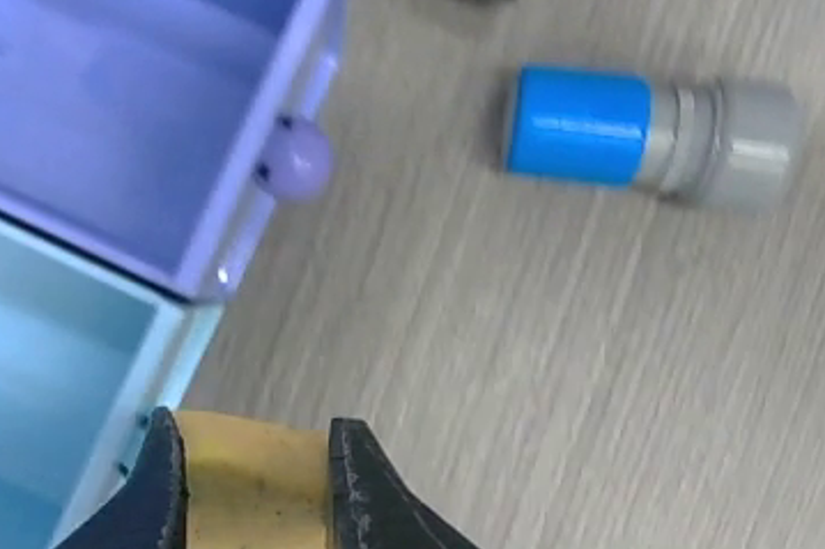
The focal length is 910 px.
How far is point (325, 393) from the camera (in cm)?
24.6
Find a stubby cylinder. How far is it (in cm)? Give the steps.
Position in the image: (713, 145)
Endpoints: (509, 116), (799, 152)
Apparent size = √((799 - 509)² + (152 - 116)²) = 292 px
Real size ≈ 6.7 cm
Distance = focal length · real size / apparent size = 910 · 6.7 / 292 = 20.9 cm
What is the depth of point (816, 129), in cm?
23.7
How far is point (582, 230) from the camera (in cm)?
24.1
